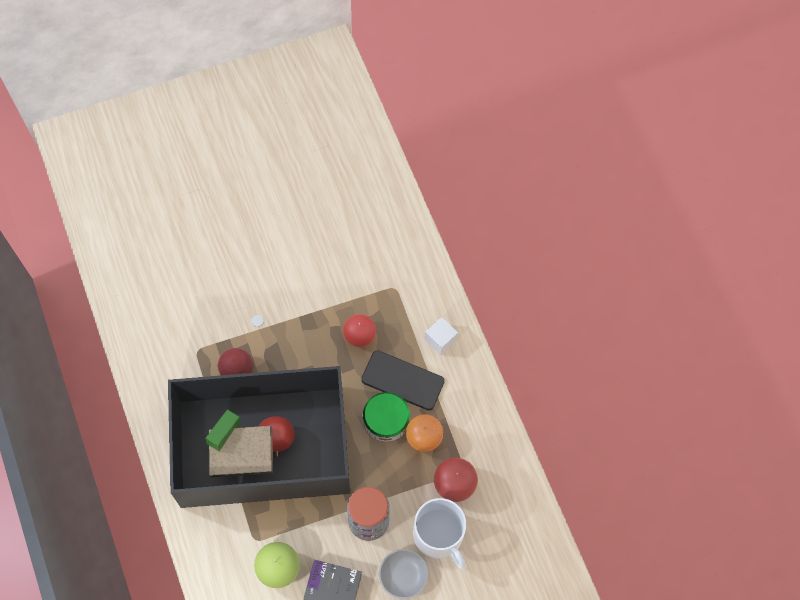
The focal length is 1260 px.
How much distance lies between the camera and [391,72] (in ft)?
11.028

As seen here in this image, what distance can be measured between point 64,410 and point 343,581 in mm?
995

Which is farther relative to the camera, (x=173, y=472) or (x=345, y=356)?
(x=345, y=356)

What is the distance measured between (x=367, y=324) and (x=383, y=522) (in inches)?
14.93

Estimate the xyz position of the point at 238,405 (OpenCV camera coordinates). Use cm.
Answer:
(-29.4, 19.2, 228.9)

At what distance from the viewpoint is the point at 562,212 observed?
3218 mm

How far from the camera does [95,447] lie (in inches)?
117.03

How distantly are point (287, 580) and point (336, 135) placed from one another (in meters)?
0.886

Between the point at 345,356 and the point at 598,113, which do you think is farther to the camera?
the point at 598,113

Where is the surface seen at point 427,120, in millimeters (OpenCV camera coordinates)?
(72, -472, 3309)

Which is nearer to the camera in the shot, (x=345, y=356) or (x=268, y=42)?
(x=345, y=356)

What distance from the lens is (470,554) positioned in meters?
2.200

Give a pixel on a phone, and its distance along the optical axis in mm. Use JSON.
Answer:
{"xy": [403, 380], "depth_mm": 2306}

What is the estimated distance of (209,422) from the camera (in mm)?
2276

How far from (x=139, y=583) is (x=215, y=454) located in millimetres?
825

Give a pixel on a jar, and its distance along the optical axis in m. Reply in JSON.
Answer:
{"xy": [368, 513], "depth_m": 2.096}

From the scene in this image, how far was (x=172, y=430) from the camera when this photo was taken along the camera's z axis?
215.5 centimetres

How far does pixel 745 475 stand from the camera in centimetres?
297.3

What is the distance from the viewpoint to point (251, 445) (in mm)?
2178
